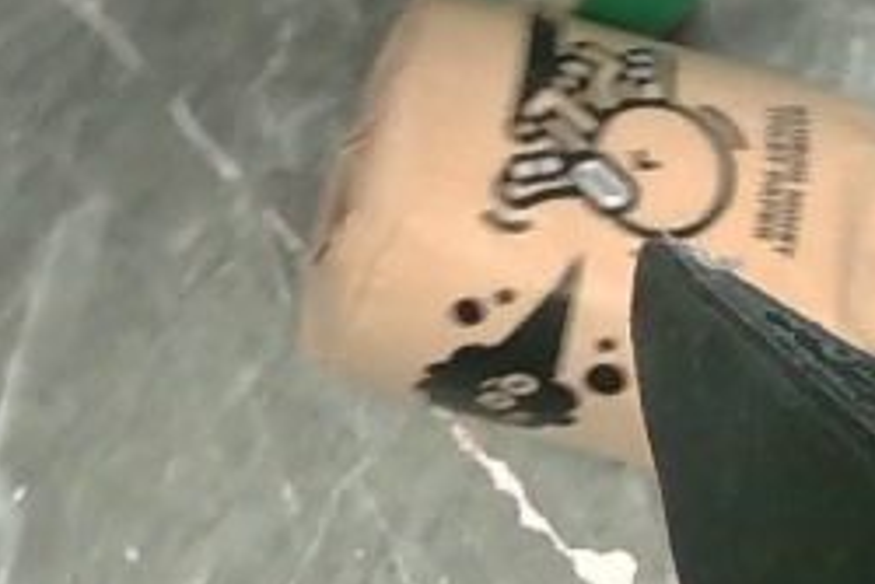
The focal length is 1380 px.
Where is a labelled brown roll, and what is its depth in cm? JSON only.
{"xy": [533, 148], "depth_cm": 31.5}
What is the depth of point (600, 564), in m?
0.391
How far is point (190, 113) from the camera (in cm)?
41.4
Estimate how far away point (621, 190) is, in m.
0.314
